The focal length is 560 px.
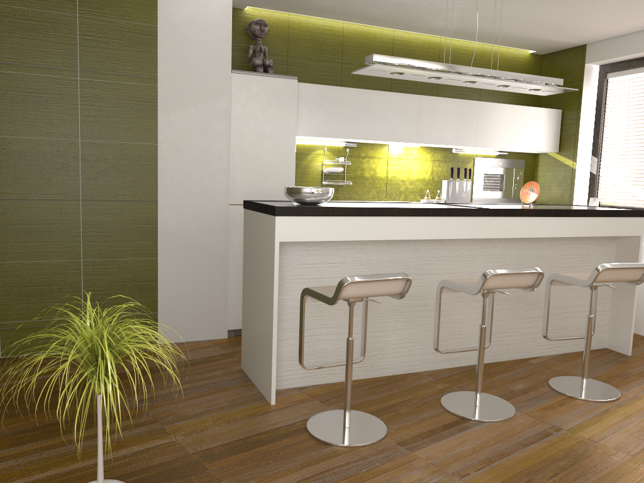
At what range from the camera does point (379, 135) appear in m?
4.91

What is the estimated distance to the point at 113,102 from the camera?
390 centimetres

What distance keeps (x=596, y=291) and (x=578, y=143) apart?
7.71 ft

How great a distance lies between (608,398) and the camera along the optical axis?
342 centimetres

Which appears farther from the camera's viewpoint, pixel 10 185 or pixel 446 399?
pixel 10 185

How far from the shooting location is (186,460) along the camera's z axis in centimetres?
254

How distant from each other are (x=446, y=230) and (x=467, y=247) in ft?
1.37

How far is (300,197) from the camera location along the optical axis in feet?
11.0

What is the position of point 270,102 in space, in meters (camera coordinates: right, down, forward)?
(-0.40, -1.09, 4.35)

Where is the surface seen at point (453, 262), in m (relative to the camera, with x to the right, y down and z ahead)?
(0.90, 0.14, 3.82)

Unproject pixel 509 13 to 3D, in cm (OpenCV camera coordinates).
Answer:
(152, -185, 452)

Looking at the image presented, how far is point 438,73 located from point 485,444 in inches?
87.9

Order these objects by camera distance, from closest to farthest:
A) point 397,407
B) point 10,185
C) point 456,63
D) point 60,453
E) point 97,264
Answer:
point 60,453 → point 397,407 → point 10,185 → point 97,264 → point 456,63

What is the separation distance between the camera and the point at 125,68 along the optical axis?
3.91 m

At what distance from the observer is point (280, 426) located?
115 inches

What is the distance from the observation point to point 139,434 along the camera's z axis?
2772mm

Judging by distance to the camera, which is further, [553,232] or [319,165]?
[319,165]

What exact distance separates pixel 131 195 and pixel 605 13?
3.94m

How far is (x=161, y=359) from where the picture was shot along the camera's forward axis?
389 centimetres

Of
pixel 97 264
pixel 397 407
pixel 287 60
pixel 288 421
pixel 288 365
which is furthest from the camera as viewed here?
pixel 287 60

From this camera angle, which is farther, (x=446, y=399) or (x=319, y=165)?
(x=319, y=165)

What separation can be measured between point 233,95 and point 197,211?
919 millimetres

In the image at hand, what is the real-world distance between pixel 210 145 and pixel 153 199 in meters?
0.59
